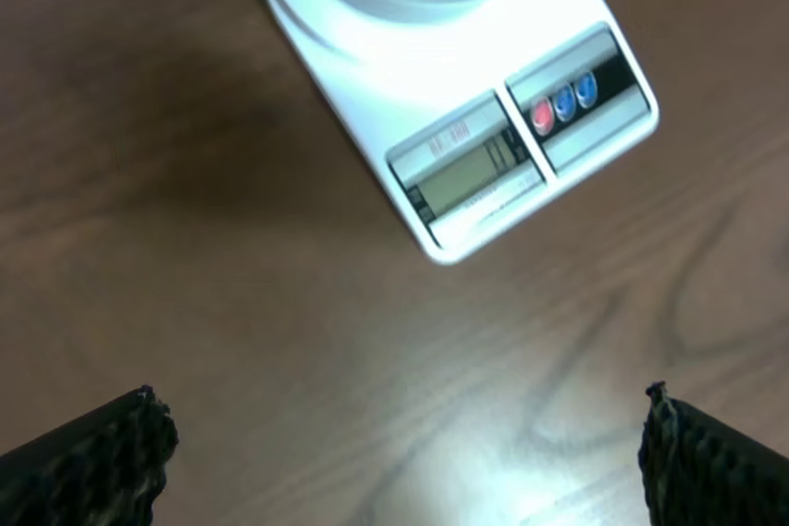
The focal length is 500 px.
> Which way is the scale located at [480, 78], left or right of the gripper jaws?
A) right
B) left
A
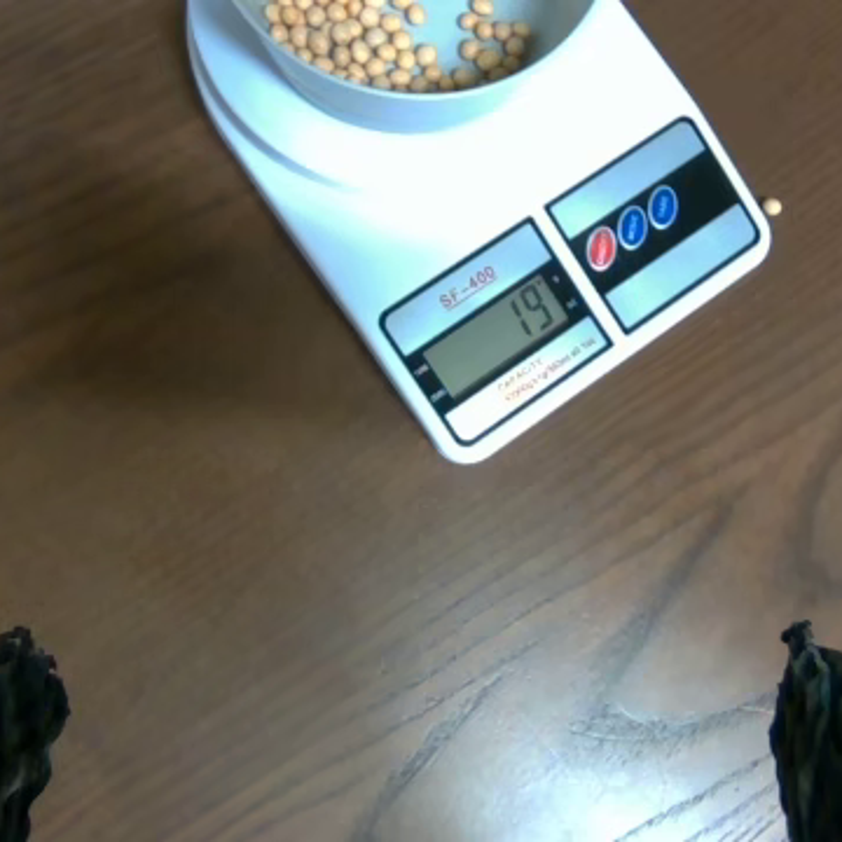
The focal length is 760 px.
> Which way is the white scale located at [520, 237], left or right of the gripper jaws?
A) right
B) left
A
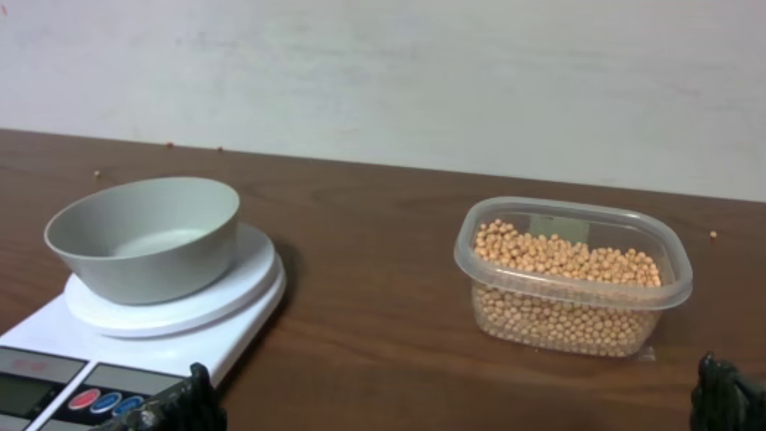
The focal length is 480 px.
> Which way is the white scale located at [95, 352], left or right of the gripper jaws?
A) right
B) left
B
